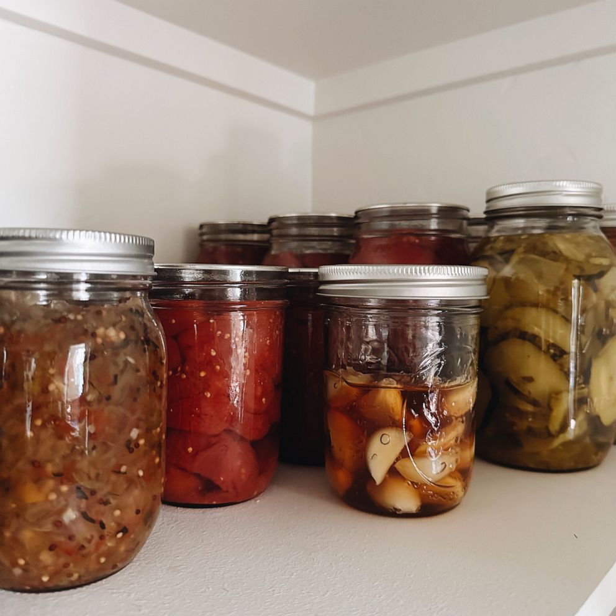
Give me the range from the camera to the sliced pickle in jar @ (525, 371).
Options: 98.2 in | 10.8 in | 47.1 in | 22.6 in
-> 22.6 in
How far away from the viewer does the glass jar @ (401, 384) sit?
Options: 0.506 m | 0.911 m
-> 0.506 m
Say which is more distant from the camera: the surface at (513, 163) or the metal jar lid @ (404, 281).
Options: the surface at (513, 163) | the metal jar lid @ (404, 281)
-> the surface at (513, 163)
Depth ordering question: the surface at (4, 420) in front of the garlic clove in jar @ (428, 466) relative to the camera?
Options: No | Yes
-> Yes
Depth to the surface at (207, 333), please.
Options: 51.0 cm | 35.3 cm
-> 51.0 cm
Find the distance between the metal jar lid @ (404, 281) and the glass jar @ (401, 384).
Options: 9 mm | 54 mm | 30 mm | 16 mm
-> 54 mm
